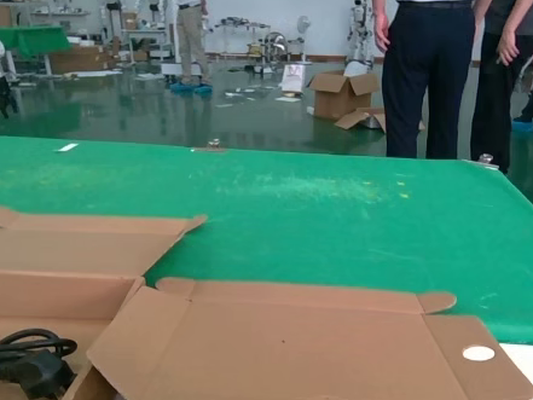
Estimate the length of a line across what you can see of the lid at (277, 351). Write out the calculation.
Actual span ≈ 31.7 cm
Edges: (96, 342), (514, 365)
Apparent span = √((514 − 96)² + (365 − 342)²) = 419 px
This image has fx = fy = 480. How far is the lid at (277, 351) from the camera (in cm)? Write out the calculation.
Depth = focal length × actual span ÷ apparent span = 480 × 31.7 ÷ 419 = 36.3 cm
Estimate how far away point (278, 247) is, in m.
0.597
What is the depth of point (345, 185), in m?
0.797
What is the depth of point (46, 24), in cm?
598.7
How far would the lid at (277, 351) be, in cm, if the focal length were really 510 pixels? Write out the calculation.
Depth = focal length × actual span ÷ apparent span = 510 × 31.7 ÷ 419 = 38.6 cm
